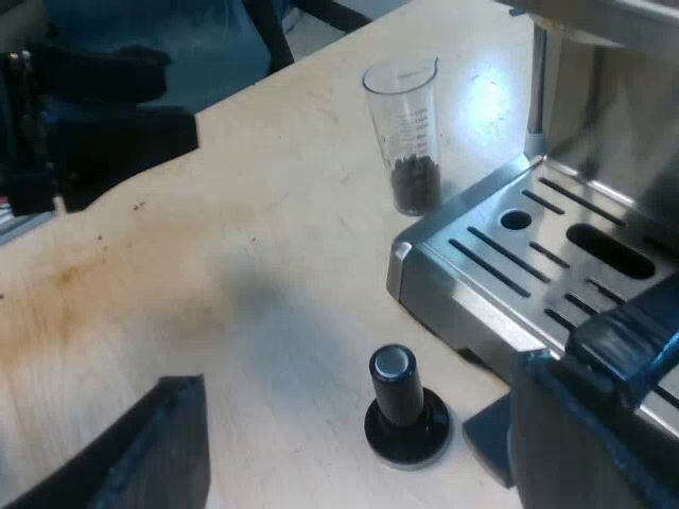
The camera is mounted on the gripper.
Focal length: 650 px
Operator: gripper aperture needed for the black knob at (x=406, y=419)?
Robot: 1.8 in.
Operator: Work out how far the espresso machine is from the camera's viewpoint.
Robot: 14.8 in.
